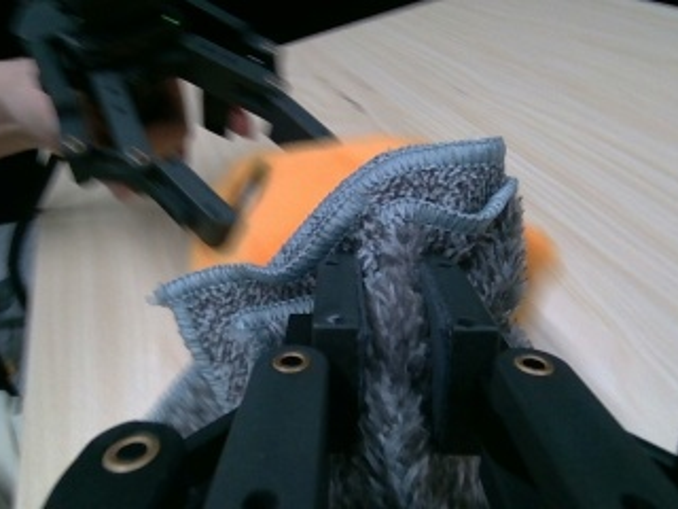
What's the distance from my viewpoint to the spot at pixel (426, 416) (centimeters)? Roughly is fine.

8 centimeters

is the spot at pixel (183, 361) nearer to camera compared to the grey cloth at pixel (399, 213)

No

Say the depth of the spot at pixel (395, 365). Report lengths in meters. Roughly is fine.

0.08 meters

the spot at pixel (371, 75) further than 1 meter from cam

No

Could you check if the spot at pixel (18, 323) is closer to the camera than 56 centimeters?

No

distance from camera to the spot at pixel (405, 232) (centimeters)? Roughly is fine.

9 centimeters

